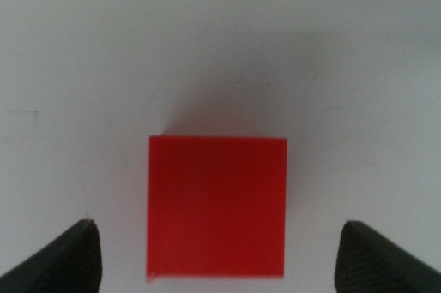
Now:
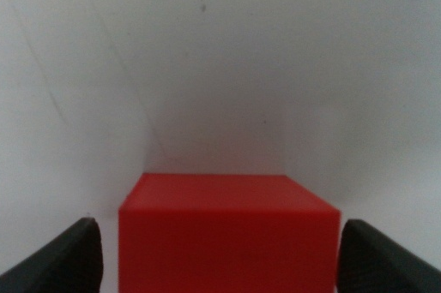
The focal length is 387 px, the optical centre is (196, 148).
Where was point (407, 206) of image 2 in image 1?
out of view
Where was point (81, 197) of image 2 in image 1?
out of view
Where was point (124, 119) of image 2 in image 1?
out of view
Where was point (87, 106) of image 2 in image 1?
out of view
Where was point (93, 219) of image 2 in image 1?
on the gripper
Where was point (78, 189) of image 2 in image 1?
out of view
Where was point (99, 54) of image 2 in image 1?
out of view
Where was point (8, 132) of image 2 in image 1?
out of view
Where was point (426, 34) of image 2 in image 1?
hidden
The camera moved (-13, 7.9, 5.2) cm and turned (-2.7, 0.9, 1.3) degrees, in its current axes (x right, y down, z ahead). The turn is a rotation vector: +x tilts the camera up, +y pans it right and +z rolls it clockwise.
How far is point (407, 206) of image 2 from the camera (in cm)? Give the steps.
Match in image 1: out of view, so can't triangulate
Depth ≈ 14.1 cm
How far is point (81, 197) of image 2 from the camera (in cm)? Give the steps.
Match in image 1: out of view, so can't triangulate
Depth ≈ 13.5 cm
